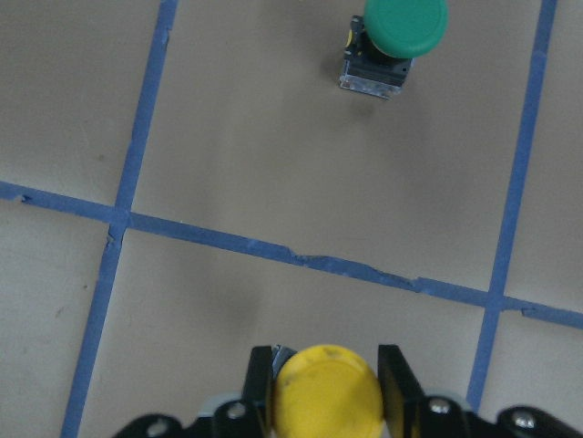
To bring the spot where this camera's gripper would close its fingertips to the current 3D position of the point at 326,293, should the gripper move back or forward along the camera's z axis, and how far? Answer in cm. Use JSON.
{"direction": "forward", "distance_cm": 10.3}

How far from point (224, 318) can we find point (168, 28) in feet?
0.591

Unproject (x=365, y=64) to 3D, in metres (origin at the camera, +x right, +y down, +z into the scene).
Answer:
(0.039, -0.083, 0.228)

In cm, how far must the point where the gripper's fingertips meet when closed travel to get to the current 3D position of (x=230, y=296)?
11.3

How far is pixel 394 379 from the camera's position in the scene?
13.1cm

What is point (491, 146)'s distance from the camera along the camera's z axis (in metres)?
0.267

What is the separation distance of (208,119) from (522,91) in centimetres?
19.8

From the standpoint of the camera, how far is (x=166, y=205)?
0.259 metres

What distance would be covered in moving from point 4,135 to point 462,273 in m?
0.294

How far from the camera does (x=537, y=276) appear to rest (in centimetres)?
26.9

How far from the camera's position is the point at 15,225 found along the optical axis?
10.02 inches

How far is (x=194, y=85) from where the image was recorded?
25.9 cm

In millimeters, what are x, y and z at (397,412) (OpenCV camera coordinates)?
(31, 58, 127)

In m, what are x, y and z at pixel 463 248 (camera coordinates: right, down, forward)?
(0.107, 0.019, 0.267)

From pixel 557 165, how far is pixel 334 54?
158 millimetres

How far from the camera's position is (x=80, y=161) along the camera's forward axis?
0.841ft

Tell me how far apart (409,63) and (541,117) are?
0.107 meters

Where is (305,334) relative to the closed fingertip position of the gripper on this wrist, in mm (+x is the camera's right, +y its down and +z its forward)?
(-4, 14, 102)

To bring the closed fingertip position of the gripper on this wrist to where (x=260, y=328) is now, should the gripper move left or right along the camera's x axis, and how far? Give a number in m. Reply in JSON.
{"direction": "left", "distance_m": 0.032}

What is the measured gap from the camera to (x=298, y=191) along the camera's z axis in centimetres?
26.2

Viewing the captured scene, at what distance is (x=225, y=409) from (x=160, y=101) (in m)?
0.201

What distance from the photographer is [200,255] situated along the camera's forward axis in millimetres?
260
